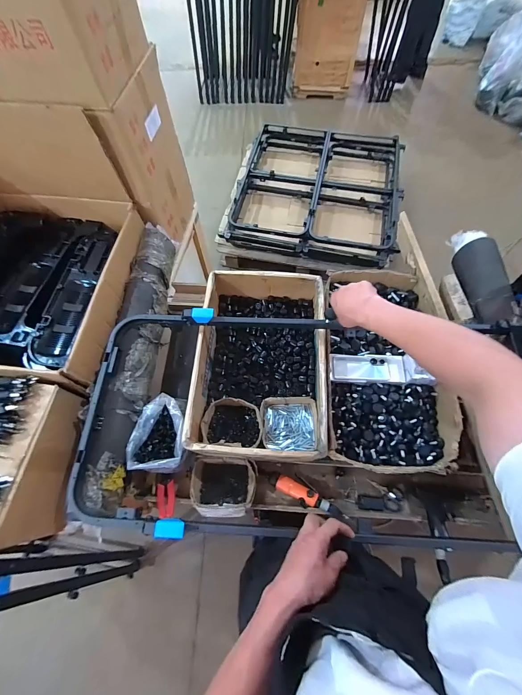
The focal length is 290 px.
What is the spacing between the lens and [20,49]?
58.2 centimetres

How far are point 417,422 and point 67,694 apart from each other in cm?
164.0

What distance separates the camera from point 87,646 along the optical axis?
116.3 cm

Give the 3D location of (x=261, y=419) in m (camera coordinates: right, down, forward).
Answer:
(0.001, 0.198, 0.793)

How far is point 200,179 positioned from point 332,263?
1.414 metres

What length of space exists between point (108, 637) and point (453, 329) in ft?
5.756

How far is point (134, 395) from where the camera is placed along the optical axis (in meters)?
0.735

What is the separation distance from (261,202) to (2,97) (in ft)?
5.128

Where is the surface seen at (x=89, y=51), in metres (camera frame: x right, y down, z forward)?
(-0.359, -0.618, 0.597)

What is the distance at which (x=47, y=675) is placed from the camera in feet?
3.510

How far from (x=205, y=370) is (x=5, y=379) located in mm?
459

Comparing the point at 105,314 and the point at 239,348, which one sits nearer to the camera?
the point at 105,314

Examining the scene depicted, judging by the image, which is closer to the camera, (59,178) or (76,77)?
(76,77)

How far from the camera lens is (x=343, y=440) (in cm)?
77.4

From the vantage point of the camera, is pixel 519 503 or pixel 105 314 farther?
pixel 105 314

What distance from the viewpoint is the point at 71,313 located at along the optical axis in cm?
83.2

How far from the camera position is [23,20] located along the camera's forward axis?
545 mm

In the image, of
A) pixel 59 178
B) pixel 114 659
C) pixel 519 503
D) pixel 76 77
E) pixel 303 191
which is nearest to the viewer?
pixel 519 503

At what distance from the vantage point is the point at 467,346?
374mm

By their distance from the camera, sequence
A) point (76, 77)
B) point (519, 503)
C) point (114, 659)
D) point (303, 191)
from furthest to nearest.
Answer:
point (303, 191) → point (114, 659) → point (76, 77) → point (519, 503)

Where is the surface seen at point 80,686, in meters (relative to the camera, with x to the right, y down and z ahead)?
(-0.702, 1.320, 1.114)

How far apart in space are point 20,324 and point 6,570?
0.585 metres

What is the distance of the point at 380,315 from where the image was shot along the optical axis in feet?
1.588
